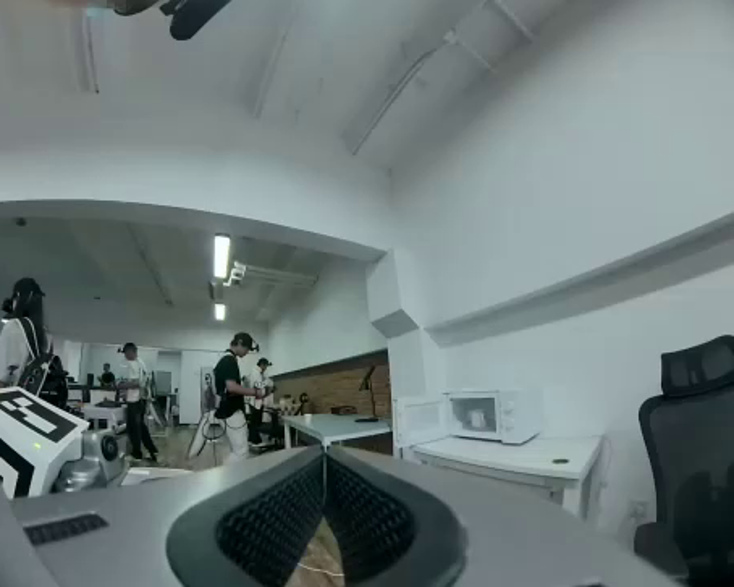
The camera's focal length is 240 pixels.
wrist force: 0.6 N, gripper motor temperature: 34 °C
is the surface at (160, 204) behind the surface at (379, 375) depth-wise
no
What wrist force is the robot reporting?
0.6 N
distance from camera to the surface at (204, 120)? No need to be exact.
148 centimetres
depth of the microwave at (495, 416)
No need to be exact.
107 centimetres
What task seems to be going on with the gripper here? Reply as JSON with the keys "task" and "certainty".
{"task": "unclear; the gripper is not holding anything, but an appliance with its door open is nearby, so it may involve that", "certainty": "low"}
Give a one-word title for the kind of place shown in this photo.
Workshop
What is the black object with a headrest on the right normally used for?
Sitting on
